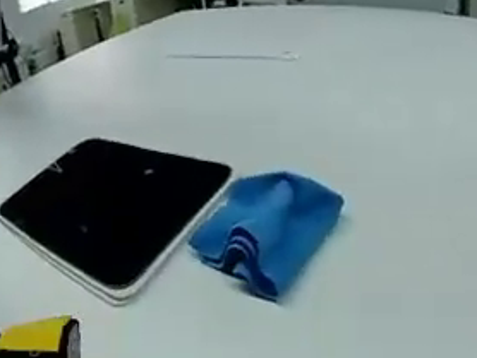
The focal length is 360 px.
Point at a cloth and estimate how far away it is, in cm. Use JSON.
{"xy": [268, 228], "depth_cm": 22.5}
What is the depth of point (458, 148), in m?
0.33
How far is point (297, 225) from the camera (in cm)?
23.8
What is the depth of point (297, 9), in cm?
102.1
